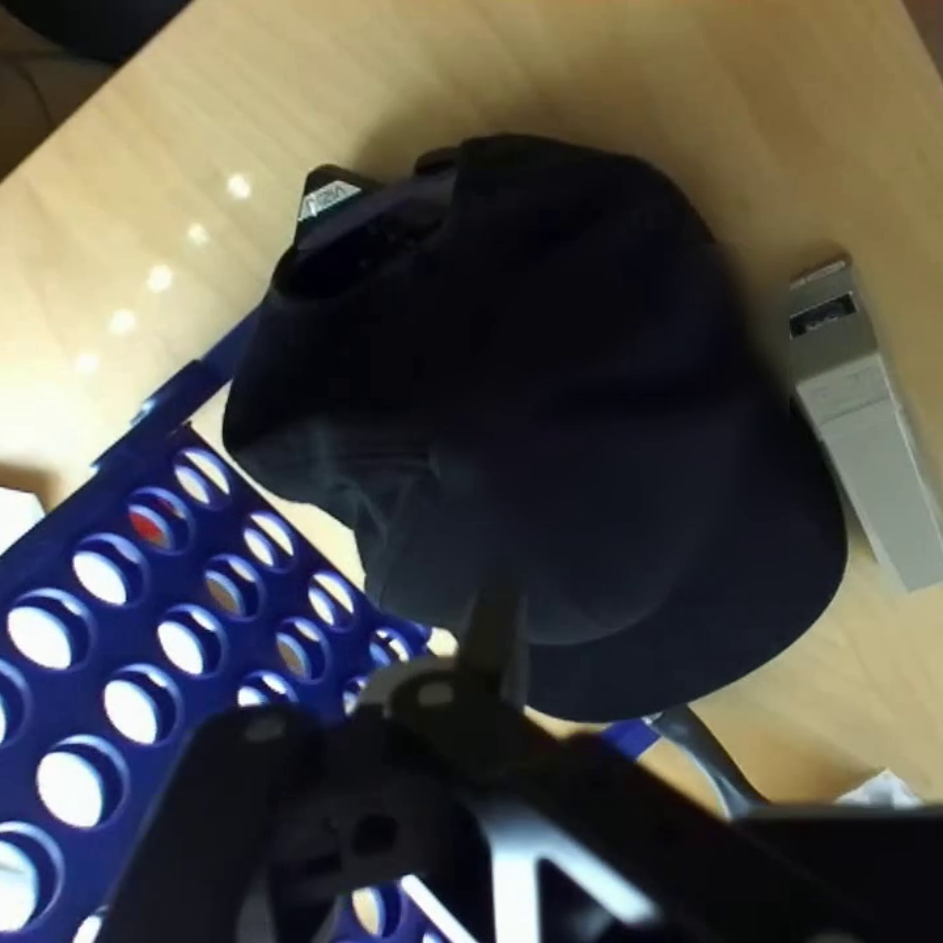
1. What's the dark hat's width? Use inches. Tell me briefly.
Just about 6.6 in.
2. Quick question, how long is the dark hat? Use inches. Tell me briefly.
Best guess, 10.8 in.
3. Given the dark hat and the table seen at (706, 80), return the one farther from the camera. Tell me briefly.
The more distant is the table.
